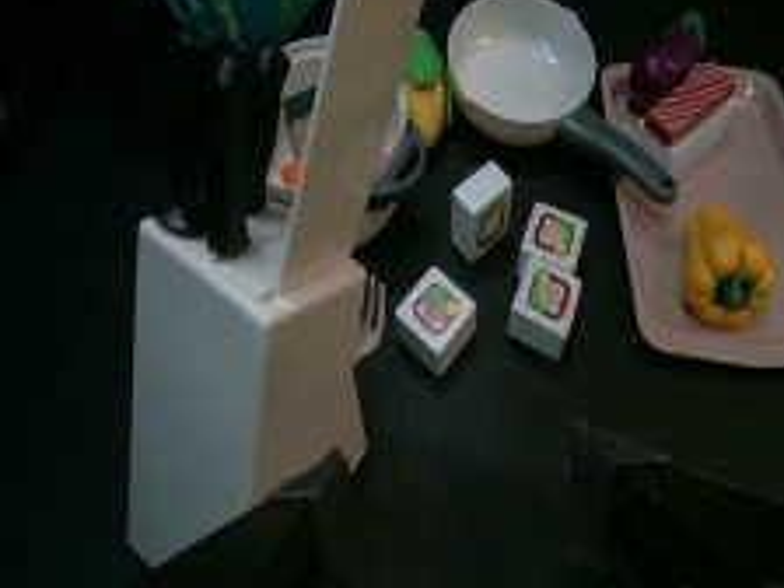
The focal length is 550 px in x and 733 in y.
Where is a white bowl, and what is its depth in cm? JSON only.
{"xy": [519, 61], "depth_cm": 45.5}
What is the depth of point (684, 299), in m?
0.352
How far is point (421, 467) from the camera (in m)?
0.311
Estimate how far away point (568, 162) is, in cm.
41.7
